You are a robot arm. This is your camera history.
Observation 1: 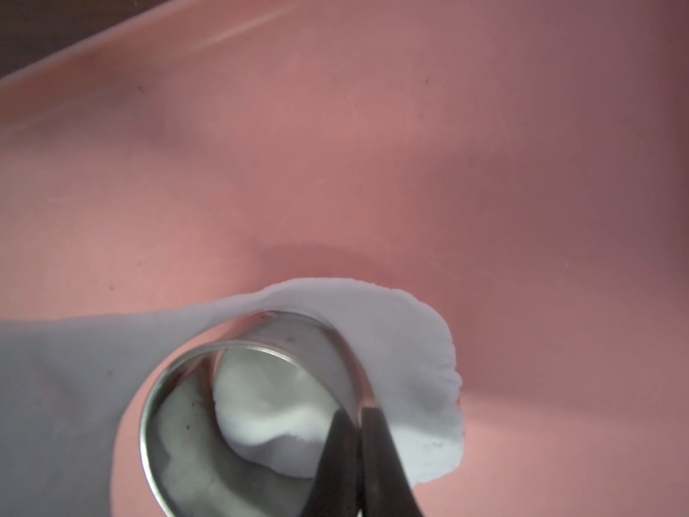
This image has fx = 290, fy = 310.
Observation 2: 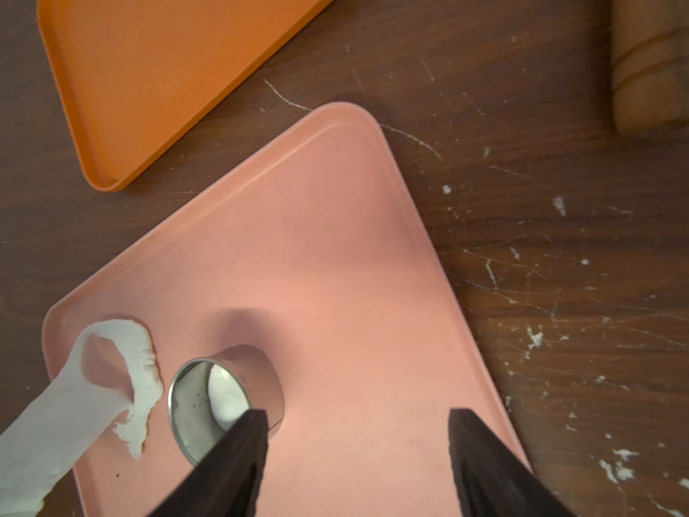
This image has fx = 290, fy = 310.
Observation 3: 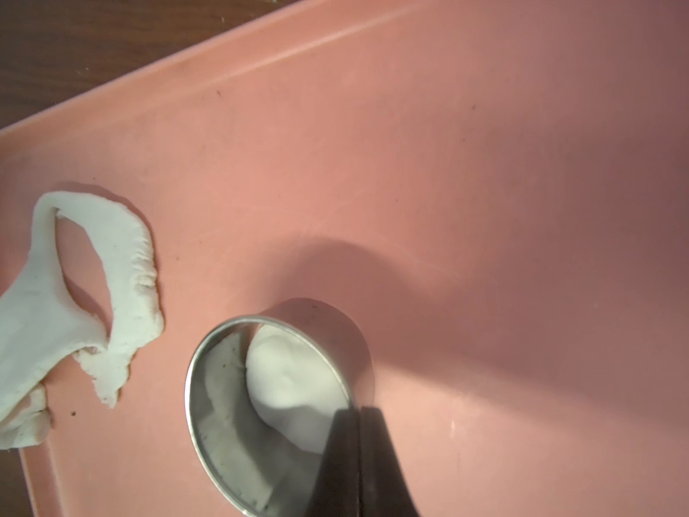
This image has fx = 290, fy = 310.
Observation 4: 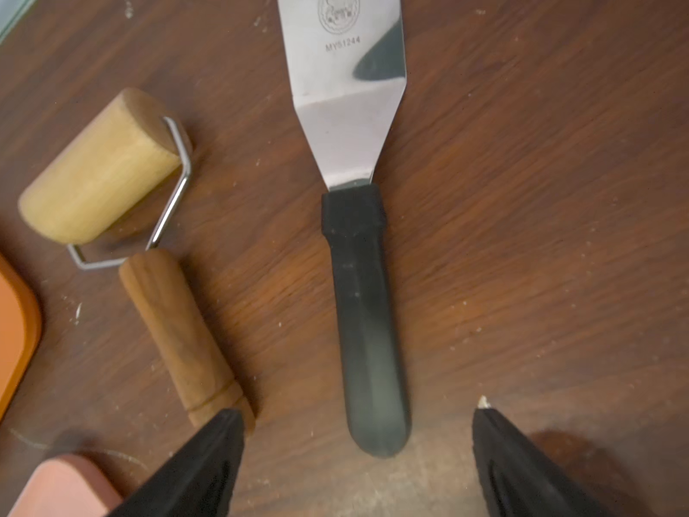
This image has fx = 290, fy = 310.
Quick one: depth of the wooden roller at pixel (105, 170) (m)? About 0.153 m from the camera.
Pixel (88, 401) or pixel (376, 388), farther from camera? The farther one is pixel (88, 401).
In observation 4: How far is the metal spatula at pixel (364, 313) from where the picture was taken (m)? About 0.143 m from the camera.
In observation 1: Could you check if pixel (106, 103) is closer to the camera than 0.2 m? Yes
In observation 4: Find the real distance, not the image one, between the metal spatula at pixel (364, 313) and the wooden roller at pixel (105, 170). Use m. Straight line: 0.156 m.
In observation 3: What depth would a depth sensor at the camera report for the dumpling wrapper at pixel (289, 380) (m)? The depth is 0.131 m.
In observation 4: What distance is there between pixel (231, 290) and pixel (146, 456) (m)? The distance is about 0.127 m.
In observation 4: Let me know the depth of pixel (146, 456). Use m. It's about 0.192 m away.
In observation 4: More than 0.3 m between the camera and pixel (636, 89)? No
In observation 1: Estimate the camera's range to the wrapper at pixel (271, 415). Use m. Roughly 0.112 m.
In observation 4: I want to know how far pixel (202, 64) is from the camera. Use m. I'd estimate 0.176 m.
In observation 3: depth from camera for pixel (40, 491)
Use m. Around 0.187 m.
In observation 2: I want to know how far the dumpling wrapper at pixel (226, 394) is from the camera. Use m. 0.211 m or so.
